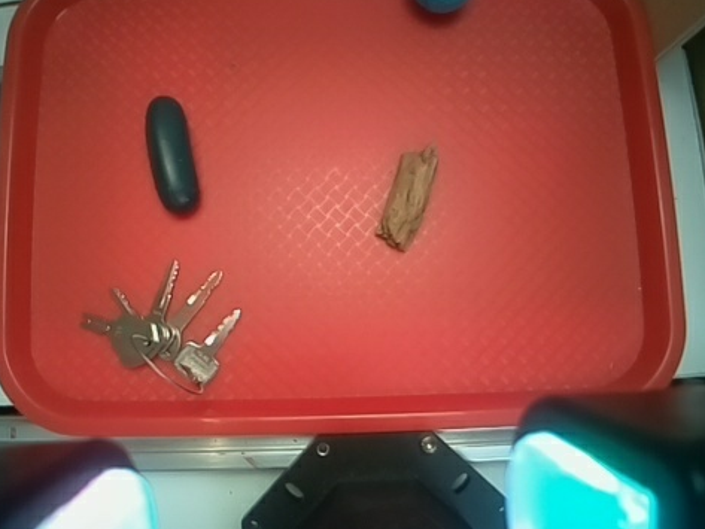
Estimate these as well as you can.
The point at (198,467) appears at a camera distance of 27.1 cm.
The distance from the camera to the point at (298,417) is 27.0 cm.
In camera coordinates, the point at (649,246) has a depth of 30.0 cm.
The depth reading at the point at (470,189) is 30.4 cm.
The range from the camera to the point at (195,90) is 30.4 cm.
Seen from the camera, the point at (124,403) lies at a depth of 27.4 cm.
